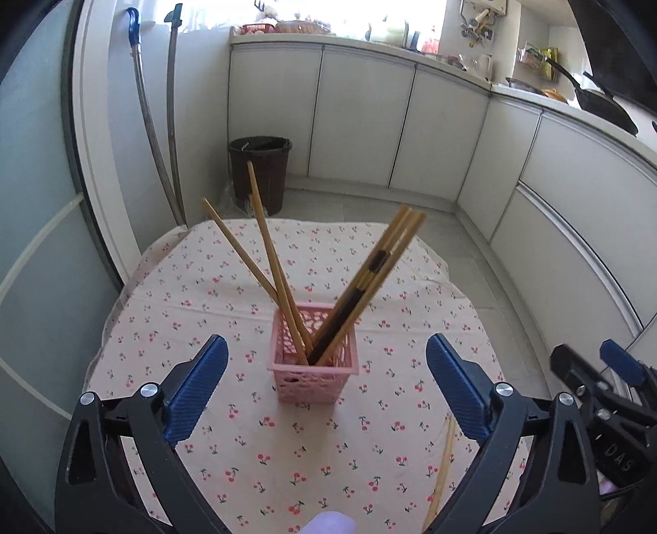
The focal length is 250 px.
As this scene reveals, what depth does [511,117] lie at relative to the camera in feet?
2.352

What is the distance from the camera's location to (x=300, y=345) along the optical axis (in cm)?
24.3

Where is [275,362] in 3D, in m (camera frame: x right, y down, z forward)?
(-0.047, 0.082, 0.208)

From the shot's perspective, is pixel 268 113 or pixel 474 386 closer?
pixel 474 386

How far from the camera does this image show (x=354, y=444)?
0.767 feet

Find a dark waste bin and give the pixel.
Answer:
(259, 172)

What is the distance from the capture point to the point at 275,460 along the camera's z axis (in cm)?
20.9

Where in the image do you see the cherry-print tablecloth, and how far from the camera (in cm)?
(246, 452), 21.0 cm

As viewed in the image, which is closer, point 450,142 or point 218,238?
point 218,238

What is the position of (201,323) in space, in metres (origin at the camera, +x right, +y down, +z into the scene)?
(-0.183, 0.080, 0.325)

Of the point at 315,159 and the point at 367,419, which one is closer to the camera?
the point at 367,419

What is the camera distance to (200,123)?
731 millimetres

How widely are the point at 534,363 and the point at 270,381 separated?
86.8cm

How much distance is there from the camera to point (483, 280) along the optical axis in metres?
0.910

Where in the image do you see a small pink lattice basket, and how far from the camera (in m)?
(314, 371), 0.198 m

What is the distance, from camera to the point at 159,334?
0.296 meters

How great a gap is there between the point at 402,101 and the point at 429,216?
2.013 ft

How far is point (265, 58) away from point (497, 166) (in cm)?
111.6

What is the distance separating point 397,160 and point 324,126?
38.6cm

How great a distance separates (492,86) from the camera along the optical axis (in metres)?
0.778
